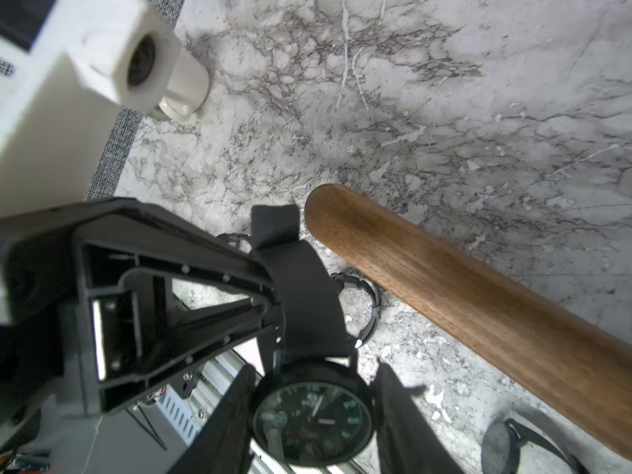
Q: Pick the nearer of the watch @ (312, 419) and the spot at (209, 249).
A: the watch @ (312, 419)
Q: Depth estimate for the spot at (79, 365), please.
A: 3.5 inches
Q: distance camera the spot at (113, 408)
A: 3.8 inches
